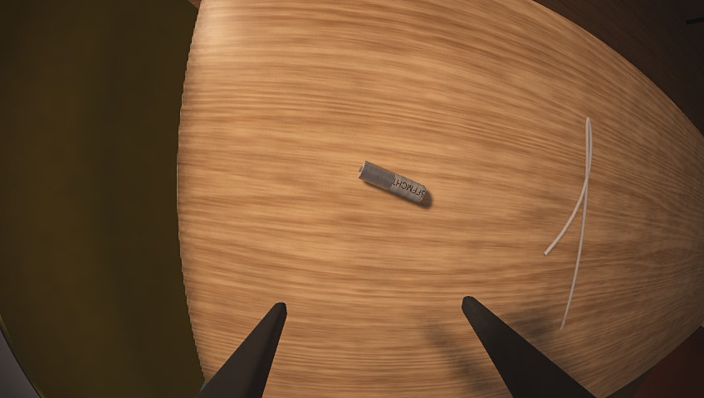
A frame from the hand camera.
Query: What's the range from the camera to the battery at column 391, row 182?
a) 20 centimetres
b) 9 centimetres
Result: a
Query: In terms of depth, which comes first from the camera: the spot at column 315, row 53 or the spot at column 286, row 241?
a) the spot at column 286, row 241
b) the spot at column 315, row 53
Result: b
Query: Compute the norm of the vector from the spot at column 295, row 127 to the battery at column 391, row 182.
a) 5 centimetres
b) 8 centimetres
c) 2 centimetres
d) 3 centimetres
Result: b
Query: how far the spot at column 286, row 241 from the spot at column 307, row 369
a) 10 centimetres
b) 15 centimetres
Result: b
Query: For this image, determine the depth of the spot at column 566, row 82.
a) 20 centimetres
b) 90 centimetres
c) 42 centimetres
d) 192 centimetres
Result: a
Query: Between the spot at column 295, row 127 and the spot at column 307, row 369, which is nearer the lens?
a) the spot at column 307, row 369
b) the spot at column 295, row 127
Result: b
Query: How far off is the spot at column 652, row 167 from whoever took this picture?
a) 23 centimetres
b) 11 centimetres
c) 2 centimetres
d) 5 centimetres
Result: a
